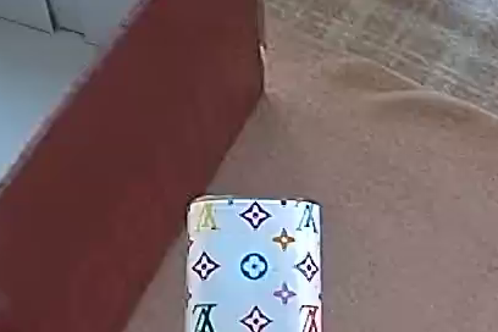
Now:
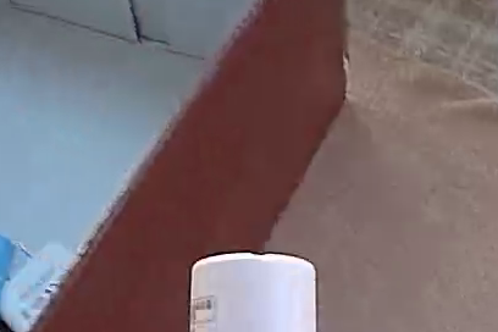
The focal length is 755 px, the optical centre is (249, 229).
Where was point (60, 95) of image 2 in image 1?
out of view
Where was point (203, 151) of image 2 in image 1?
[90, 145]
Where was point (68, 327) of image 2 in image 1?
out of view
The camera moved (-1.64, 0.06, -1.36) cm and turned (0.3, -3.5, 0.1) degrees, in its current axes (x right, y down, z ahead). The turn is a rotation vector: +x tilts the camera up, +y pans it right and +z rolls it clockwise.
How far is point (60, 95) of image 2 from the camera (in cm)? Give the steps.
In image 1: out of view, so can't triangulate
Depth ≈ 33.1 cm
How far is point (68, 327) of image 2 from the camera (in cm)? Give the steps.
In image 1: out of view, so can't triangulate
Depth ≈ 17.0 cm
